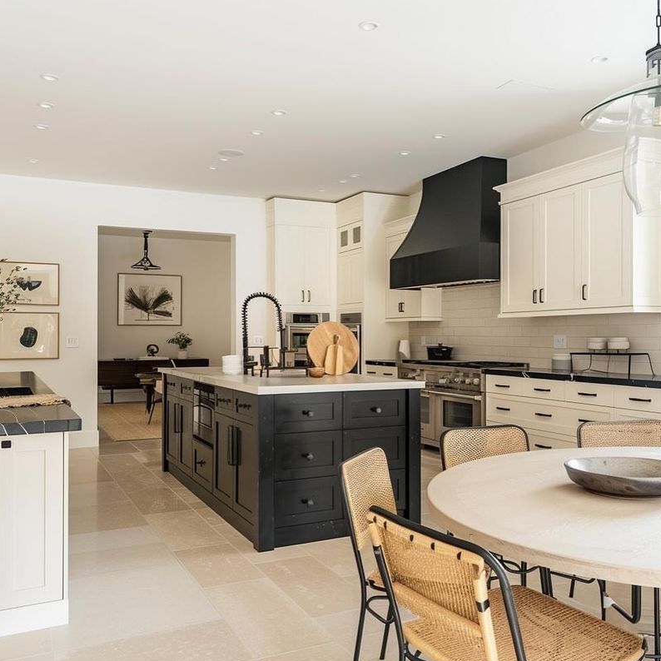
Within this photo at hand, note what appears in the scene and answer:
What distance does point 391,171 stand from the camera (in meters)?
6.36

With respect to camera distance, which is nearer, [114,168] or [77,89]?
[77,89]

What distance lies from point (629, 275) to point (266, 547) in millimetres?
2896

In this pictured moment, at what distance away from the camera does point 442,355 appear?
21.8ft

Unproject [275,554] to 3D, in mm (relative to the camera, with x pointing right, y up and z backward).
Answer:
(-288, -1180, -3432)

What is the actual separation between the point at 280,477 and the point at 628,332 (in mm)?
2832

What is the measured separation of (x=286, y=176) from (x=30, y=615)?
481 centimetres

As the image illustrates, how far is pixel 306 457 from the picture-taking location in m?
3.57

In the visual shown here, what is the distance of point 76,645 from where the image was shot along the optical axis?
243cm

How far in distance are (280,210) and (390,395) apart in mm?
4150

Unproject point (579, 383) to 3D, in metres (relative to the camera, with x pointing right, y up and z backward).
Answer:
(1.68, -0.36, -4.38)

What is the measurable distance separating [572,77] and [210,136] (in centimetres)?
273

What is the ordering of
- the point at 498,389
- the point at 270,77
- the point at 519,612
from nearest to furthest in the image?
1. the point at 519,612
2. the point at 270,77
3. the point at 498,389

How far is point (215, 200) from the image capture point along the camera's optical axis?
7.45 metres

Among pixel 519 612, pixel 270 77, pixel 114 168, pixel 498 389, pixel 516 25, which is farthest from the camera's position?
pixel 114 168

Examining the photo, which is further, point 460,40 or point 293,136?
point 293,136

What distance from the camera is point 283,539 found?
3.53m

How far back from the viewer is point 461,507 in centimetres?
166

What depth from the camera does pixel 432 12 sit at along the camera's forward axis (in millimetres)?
3230

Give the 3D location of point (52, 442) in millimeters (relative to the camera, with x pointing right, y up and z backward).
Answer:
(-1101, -444, -2579)

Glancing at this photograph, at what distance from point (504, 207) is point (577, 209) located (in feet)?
2.80

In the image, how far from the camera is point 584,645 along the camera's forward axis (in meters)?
1.54

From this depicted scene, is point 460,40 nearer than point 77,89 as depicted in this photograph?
Yes
